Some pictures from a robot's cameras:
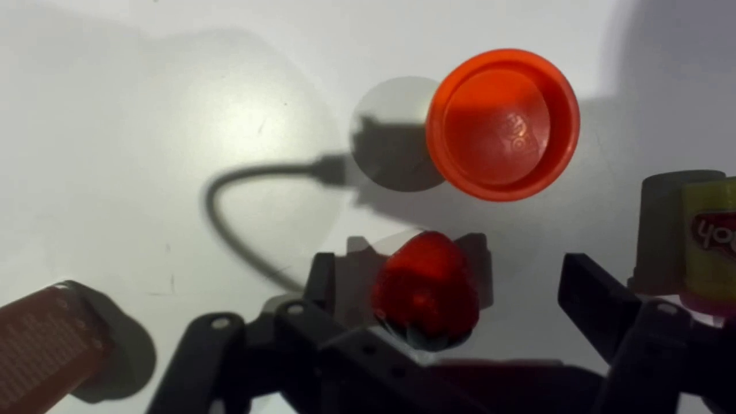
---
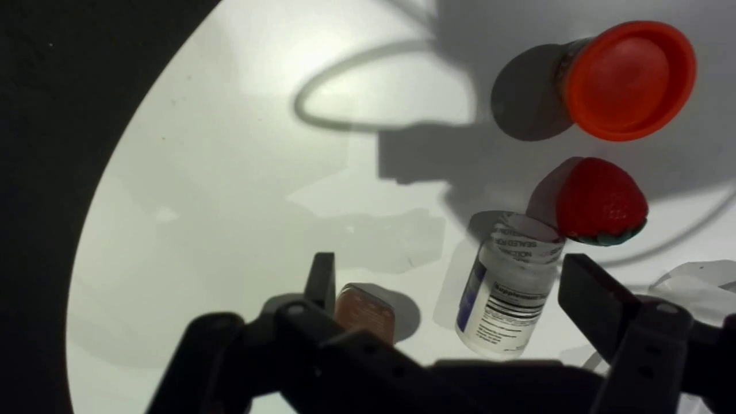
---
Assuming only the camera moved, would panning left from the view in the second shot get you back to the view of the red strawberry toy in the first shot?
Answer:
no
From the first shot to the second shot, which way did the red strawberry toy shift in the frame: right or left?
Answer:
right
